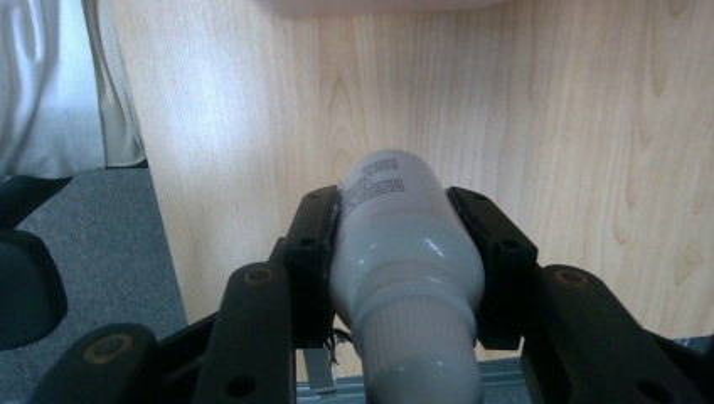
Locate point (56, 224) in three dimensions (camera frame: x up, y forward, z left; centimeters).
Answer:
(-5.3, 82.4, 68.1)

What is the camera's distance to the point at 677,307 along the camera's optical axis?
1.090 feet

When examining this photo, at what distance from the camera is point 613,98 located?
0.254 meters

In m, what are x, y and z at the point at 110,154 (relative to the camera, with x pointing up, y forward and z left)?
(0.040, 0.302, 0.204)

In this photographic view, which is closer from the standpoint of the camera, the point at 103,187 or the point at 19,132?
the point at 19,132

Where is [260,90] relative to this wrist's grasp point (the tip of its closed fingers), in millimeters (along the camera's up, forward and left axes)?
(76, 115, 69)

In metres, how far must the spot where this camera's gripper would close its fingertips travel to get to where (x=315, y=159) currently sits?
0.143

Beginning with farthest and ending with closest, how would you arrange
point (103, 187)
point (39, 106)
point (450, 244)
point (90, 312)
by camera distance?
point (90, 312) → point (103, 187) → point (39, 106) → point (450, 244)

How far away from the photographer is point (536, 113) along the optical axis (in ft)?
0.827

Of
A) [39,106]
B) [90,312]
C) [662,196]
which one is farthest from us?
[90,312]

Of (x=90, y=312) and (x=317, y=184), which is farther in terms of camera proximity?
(x=90, y=312)

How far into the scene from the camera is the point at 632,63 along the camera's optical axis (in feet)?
0.809

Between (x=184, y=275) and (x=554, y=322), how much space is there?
0.262 m

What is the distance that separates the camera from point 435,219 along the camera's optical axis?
7.4 cm

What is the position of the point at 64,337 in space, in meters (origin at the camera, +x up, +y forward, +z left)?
(-0.347, 0.926, 0.743)

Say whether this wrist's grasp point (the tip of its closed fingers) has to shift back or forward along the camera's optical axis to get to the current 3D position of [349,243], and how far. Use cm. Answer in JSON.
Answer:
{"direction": "back", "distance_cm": 3.7}

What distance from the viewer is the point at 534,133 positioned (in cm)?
25.7

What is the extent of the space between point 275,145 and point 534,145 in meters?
0.182

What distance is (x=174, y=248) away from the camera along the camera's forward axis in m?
0.259

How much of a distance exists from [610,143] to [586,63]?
6.4cm

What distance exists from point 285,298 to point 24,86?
27.1 centimetres

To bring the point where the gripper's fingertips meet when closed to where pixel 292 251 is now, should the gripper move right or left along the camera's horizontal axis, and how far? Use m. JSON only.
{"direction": "left", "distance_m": 0.022}

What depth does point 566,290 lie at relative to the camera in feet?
0.219

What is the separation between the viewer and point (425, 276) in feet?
0.219

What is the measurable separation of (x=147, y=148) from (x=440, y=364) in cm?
23.7

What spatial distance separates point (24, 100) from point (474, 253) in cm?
29.6

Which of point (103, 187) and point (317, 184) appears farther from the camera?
point (103, 187)
